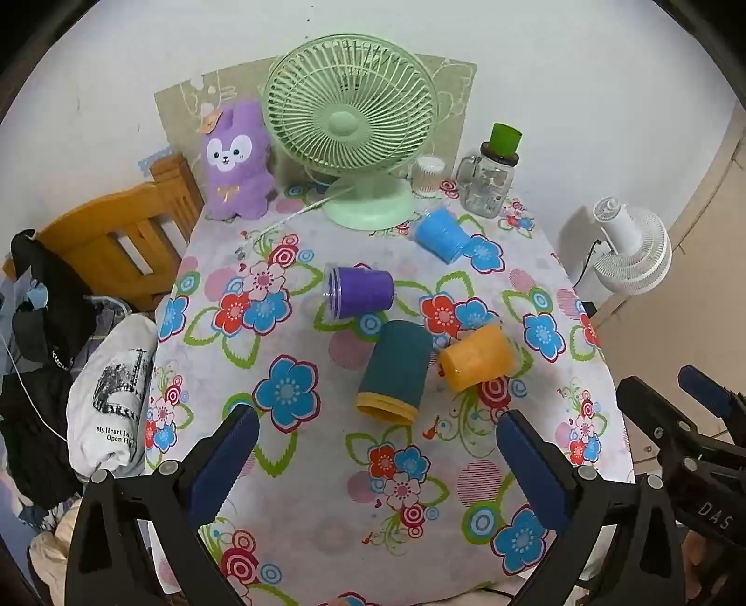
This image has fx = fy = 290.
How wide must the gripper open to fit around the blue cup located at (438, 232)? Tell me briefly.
Probably around 7.7 centimetres.
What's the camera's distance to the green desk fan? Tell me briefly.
It's about 24.5 centimetres away.
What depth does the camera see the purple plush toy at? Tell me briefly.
Around 37.4 centimetres.
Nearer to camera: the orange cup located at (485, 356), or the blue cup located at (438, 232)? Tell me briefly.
The nearer one is the orange cup.
